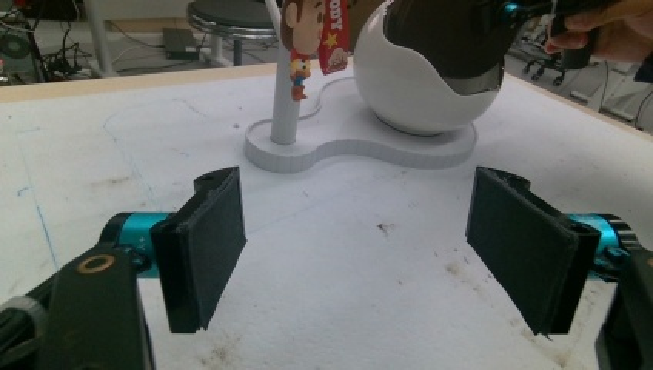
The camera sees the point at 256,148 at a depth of 0.251 m.
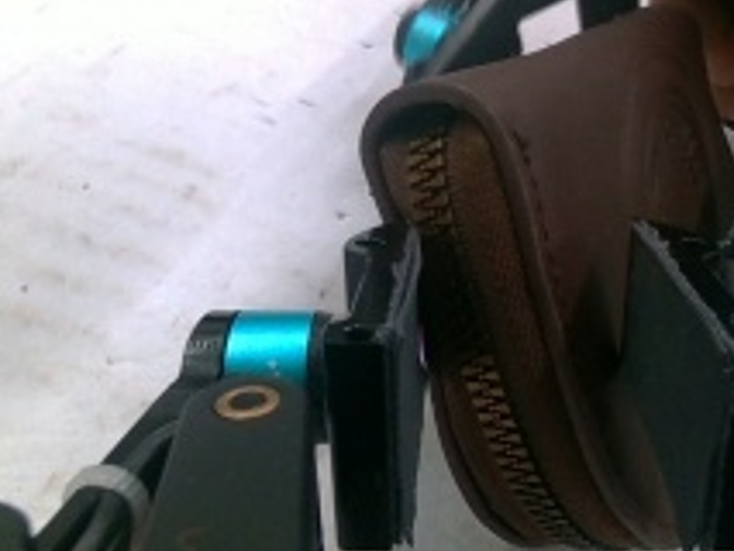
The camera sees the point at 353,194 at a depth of 0.194 m.
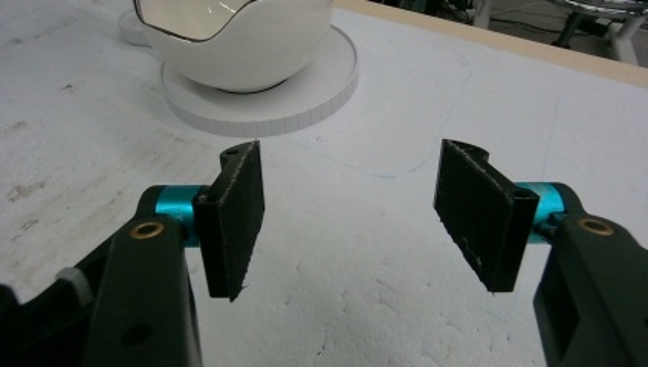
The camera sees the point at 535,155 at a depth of 0.230 m.
